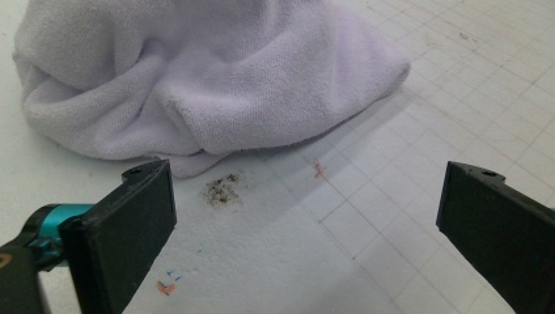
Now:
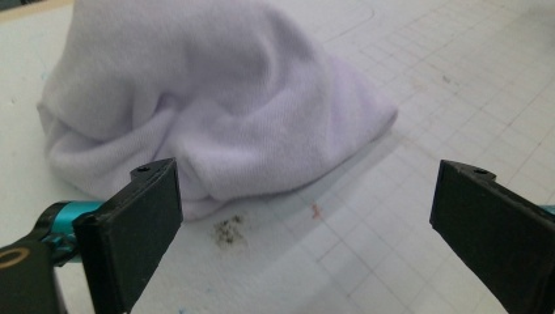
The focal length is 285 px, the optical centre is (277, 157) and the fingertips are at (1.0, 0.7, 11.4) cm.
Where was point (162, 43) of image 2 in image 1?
out of view
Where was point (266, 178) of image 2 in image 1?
[263, 127]
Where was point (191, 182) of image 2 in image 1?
[180, 134]
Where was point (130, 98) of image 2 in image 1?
[110, 38]
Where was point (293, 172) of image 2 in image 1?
[294, 122]
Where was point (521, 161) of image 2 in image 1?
[546, 121]
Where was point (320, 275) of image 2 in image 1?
[322, 236]
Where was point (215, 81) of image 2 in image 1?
[207, 22]
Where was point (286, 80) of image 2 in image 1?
[286, 22]
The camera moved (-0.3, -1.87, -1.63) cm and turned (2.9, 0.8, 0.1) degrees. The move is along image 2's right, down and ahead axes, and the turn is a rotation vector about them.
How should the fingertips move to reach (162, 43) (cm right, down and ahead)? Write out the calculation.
Same point in image 1: out of view, so can't triangulate
Depth ≈ 15.2 cm
Right of the camera = (x − centre x) × depth / focal length = (162 − 277) × 15.2 / 285 = -6.1 cm
Down from the camera = (y − centre y) × depth / focal length = (43 − 157) × 15.2 / 285 = -6.1 cm
Offset = (right, down, depth) − fingertips = (-6.1, -6.1, 15.2) − (1.0, 0.7, 11.4) = (-7.1, -6.8, 3.8) cm
Between the fingers? no
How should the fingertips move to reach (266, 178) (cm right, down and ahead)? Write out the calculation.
Same point in image 1: (263, 127)
Lens distortion: small
Without the rotation = (263, 127) rotated by (-2.9, -0.8, -0.1) degrees = (259, 142)
Parallax in y = 142 − 178 = -36 px
Pixels from centre = 142 − 157 = -15 px
Depth = (focal length × move down − pixels from centre × move ahead) / parallax = (285 × (-1.87) − (-15) × (-1.63)) / (-36) = (-532.95 − 24.45) / (-36) = -557.4 / (-36) = 15.5 cm
Right of the camera = (x − centre x) × depth / focal length = (266 − 277) × 15.5 / 285 = -0.6 cm
Down from the camera = (y − centre y) × depth / focal length = (178 − 157) × 15.5 / 285 = 1.1 cm
Offset = (right, down, depth) − fingertips = (-0.6, 1.1, 15.5) − (1.0, 0.7, 11.4) = (-1.6, 0.4, 4.1) cm
Between the fingers? no
